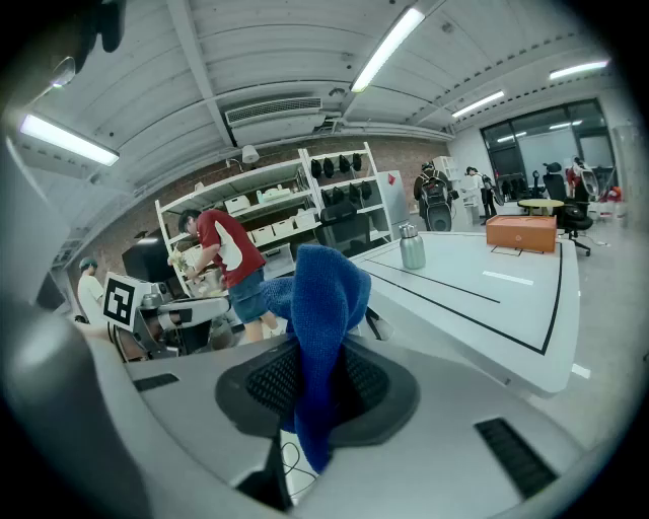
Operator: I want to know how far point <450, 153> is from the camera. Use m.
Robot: 3.40 metres
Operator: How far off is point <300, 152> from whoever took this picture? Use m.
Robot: 1.74 metres
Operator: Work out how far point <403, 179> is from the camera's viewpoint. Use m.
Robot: 3.02 metres
